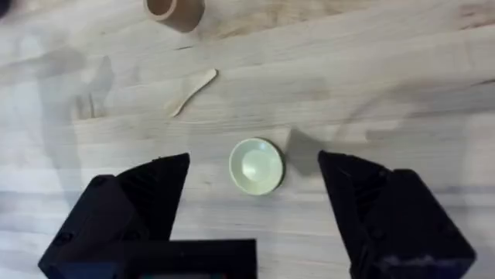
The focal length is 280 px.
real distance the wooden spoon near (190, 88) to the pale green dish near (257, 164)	0.157m
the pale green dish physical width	0.082m
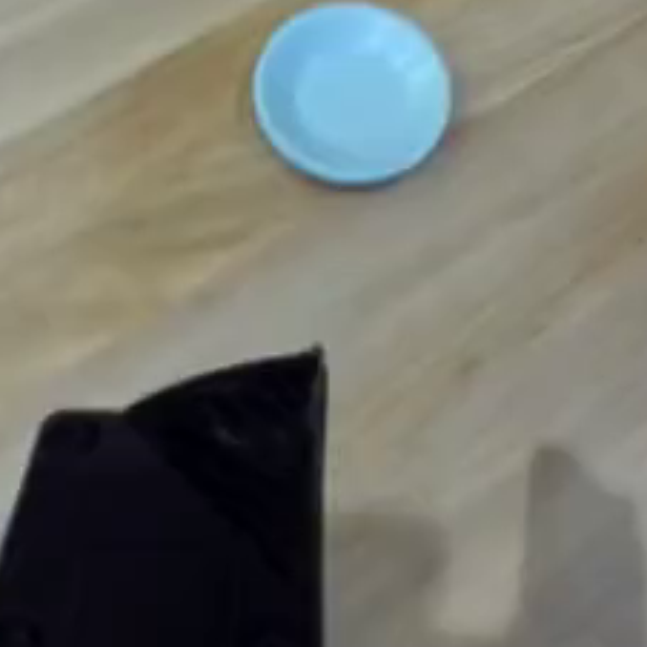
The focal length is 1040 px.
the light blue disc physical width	0.082m
